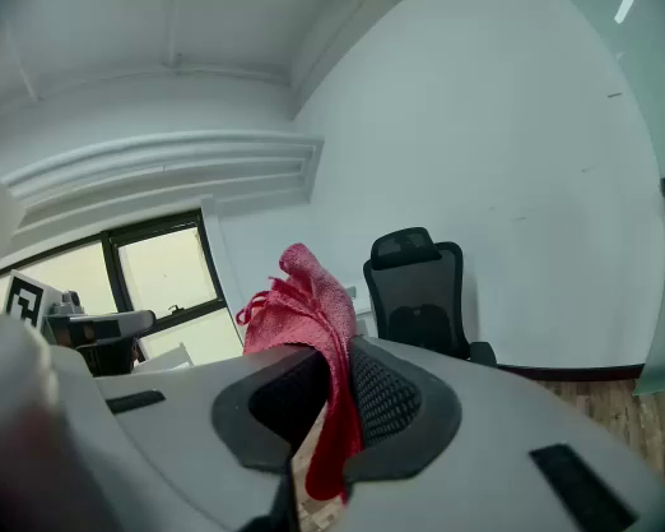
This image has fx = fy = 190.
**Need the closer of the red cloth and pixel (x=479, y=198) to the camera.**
red cloth

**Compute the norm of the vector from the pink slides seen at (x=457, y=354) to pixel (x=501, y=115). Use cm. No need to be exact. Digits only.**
Not in the image.

